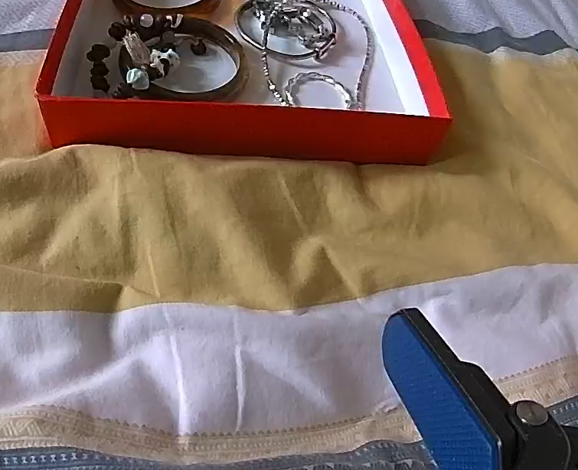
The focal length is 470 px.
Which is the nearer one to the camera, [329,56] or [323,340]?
[323,340]

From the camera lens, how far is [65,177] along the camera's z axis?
197mm

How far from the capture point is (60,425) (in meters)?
0.131

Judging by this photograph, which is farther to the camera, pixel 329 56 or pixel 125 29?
pixel 329 56

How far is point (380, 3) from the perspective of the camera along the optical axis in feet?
0.994

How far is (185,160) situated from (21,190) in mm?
78

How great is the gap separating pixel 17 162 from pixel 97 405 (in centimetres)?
12.1

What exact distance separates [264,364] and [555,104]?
0.907 ft

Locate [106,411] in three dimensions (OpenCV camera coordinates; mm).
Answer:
(-60, 63, 148)

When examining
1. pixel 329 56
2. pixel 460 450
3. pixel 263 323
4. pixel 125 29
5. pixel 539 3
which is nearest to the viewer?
pixel 460 450

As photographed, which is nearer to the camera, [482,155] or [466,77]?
[482,155]

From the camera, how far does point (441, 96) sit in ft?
0.769

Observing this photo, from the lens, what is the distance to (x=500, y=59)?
316mm

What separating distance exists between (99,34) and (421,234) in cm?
21.8

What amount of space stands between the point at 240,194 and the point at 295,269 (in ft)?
0.133

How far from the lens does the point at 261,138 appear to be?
21.8cm

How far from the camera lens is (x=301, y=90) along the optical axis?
0.266 metres

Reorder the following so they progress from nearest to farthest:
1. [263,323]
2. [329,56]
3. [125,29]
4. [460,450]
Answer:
1. [460,450]
2. [263,323]
3. [125,29]
4. [329,56]

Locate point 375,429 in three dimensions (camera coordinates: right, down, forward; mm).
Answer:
(37, 76, 175)

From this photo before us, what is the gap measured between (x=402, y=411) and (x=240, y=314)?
78 mm

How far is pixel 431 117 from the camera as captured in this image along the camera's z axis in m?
0.223

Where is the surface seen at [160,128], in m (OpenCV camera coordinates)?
(-0.058, -0.049, 0.206)

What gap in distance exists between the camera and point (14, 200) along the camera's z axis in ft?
0.610
